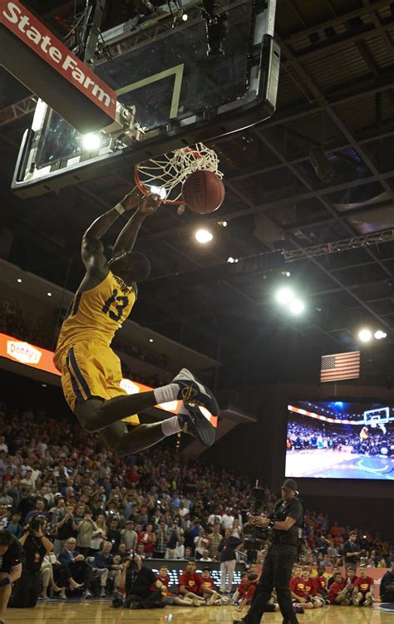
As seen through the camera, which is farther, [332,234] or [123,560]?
[332,234]

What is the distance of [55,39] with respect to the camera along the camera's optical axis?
4.04 meters

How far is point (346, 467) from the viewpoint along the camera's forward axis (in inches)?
950

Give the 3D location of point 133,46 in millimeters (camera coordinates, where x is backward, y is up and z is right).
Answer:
(-5164, 2156, -517)

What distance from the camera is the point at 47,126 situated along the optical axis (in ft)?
17.7

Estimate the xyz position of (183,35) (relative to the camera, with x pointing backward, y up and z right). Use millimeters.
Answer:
(-4961, 2163, -107)

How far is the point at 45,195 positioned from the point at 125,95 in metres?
9.96

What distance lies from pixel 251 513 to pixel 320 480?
616cm

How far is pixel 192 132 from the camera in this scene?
4.46m

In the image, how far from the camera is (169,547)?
14.2 m

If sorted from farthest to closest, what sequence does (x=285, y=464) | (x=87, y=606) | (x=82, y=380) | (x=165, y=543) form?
(x=285, y=464), (x=165, y=543), (x=87, y=606), (x=82, y=380)

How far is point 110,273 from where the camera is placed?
498 centimetres

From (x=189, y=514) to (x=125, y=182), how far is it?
9.42m

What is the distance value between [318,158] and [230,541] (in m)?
8.05

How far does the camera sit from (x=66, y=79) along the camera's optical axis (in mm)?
4082

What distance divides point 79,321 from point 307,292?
42.7 feet

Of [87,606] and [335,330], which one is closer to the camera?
[87,606]

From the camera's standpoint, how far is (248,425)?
87.5 feet

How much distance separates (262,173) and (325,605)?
9.57 metres

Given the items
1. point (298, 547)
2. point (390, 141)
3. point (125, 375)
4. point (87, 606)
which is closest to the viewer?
point (298, 547)

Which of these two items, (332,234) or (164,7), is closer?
(164,7)

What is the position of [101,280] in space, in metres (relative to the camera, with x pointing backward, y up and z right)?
(-4.89, 0.24, -0.73)

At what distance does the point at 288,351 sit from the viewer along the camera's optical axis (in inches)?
1037
